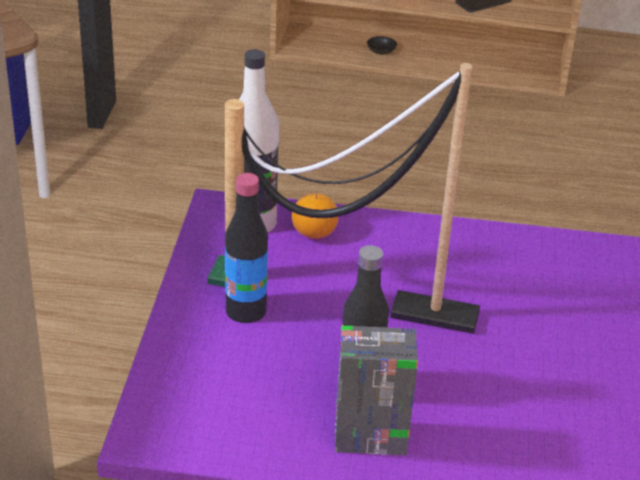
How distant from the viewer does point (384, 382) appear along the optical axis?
1596 mm

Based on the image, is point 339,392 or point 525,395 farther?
point 525,395

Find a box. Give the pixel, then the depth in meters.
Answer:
[375, 390], 1.605 meters

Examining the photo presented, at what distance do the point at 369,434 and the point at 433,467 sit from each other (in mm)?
93

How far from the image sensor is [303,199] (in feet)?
6.59

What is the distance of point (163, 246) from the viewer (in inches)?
126.99

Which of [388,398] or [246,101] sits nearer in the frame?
[388,398]

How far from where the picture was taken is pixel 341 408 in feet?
5.33

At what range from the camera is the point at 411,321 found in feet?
6.17

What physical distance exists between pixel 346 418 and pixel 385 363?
105 mm

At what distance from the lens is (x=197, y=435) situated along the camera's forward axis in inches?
66.42

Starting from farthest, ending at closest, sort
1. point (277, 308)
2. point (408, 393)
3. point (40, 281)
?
point (40, 281) > point (277, 308) > point (408, 393)

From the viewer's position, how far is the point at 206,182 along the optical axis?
135.96 inches

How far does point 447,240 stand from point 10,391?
887 millimetres

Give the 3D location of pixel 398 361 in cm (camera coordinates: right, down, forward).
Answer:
(9.5, 14.7, 157.5)

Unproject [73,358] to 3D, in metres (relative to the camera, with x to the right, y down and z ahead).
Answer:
(-0.549, 0.264, 2.890)

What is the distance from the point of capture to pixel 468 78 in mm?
1649

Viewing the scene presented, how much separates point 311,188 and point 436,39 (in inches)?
35.62
